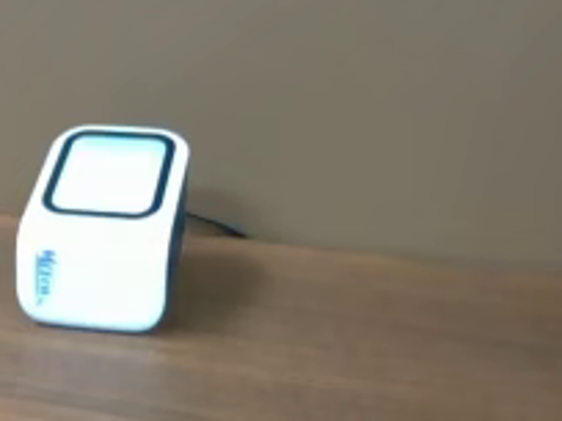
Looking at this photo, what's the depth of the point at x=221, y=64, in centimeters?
The depth is 60.6 centimeters.
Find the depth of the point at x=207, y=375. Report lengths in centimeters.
It's about 47.9 centimeters away.
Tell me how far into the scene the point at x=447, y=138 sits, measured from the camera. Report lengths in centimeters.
Approximately 60.6 centimeters.
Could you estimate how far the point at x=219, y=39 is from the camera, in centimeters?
Somewhere near 60.0 centimeters.
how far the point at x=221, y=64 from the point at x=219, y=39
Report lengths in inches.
Somewhere around 0.7 inches.
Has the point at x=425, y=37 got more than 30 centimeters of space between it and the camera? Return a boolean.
True
